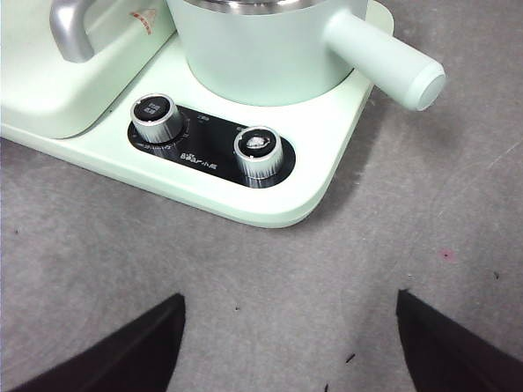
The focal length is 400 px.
Input: What's the left/right, up/down, in/out move that gets the jaws onto the steamer located at (265, 53)?
Output: Left 1.7 cm; up 7.4 cm; forward 19.2 cm.
